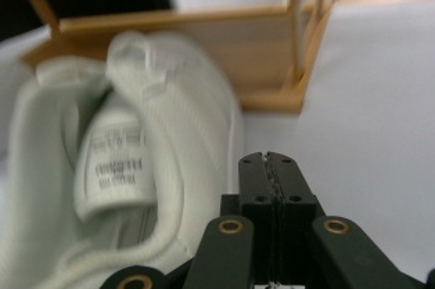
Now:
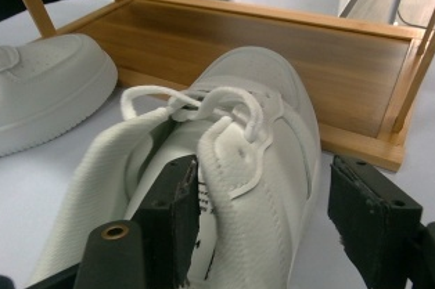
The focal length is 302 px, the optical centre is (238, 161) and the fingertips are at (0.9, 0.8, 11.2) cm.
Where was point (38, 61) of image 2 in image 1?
out of view
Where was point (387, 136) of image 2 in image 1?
[289, 86]
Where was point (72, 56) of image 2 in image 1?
[0, 81]
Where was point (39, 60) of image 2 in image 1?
out of view
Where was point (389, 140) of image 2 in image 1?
[291, 89]
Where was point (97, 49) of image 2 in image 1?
[27, 73]
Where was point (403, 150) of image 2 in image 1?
[304, 96]
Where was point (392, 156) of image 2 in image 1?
[294, 100]
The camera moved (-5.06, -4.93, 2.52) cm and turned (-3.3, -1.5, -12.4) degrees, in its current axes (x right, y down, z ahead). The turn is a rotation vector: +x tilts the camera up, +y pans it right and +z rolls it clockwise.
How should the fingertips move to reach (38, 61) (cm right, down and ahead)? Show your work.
Same point in image 1: out of view, so can't triangulate
Depth ≈ 25.2 cm
Right of the camera ≈ -16.9 cm
Down from the camera ≈ -8.4 cm
From the fingertips = (right, down, depth) - fingertips = (-16.9, -8.4, 25.2) - (0.9, 0.8, 11.2) = (-17.8, -9.2, 14.0) cm
Between the fingers? no
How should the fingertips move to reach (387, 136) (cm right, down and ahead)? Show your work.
Same point in image 1: (289, 86)
Lens distortion: small
Without the rotation = (289, 86) rotated by (3.3, 1.5, 12.4) degrees = (315, 81)
Shift in x = 315 - 387 = -72 px
Pixels from centre = 315 - 238 = 77 px
Depth = (focal length · move right - pixels from centre · move ahead) / shift = (302 · (-5.06) - 77 · 2.52) / (-72) = (-1528.12 - 194.04) / (-72) = -1722.16 / (-72) = 23.9 cm
Right of the camera = (x - centre x) · depth / focal length = (387 - 238) · 23.9 / 302 = 11.8 cm
Down from the camera = (y - centre y) · depth / focal length = (136 - 161) · 23.9 / 302 = -2.0 cm
From the fingertips = (right, down, depth) - fingertips = (11.8, -2.0, 23.9) - (0.9, 0.8, 11.2) = (10.9, -2.8, 12.7) cm
Between the fingers? no
